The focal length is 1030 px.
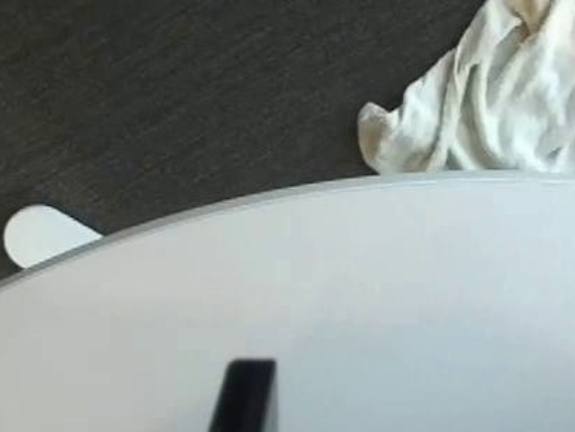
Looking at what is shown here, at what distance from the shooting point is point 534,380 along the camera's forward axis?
0.469 metres

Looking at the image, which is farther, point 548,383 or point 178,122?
point 178,122

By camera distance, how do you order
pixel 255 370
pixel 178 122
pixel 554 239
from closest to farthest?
pixel 255 370 → pixel 554 239 → pixel 178 122

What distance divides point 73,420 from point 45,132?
2.360 ft

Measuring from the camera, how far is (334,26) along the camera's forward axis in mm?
1107

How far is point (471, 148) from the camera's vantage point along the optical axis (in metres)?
1.124

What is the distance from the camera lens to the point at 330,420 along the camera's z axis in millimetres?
477

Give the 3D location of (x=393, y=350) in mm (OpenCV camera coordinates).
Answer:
(49, 61, 466)

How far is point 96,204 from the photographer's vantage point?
3.863 ft

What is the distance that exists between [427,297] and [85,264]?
15.1 centimetres

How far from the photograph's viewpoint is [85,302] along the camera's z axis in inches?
18.21

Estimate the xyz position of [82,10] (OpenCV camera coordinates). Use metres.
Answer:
(-0.214, -0.215, 1.116)

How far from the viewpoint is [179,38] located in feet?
3.670

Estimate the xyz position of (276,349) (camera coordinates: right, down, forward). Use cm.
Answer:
(-0.4, 6.0, 46.8)

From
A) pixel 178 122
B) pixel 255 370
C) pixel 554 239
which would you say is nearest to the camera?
pixel 255 370

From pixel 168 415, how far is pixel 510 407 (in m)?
0.158

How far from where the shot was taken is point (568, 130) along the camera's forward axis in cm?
111.9

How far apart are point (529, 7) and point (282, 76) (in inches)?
10.70

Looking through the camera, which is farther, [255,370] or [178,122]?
[178,122]

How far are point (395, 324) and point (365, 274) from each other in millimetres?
27

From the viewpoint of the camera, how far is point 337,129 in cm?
114.1

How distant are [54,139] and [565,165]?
1.846 ft

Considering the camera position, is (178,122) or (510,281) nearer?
(510,281)
